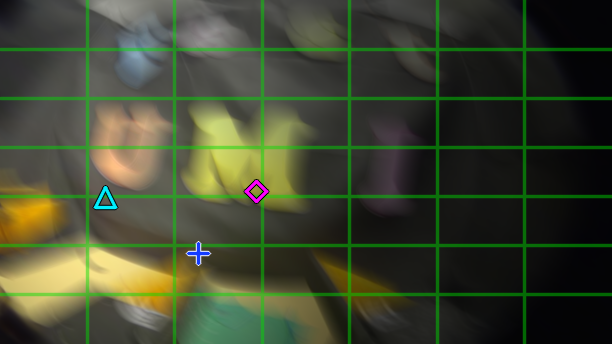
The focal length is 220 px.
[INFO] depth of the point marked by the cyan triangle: 55.3 cm
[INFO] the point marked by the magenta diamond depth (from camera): 61.3 cm
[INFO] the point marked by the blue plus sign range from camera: 58.3 cm
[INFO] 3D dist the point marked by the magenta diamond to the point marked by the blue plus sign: 30.0 cm
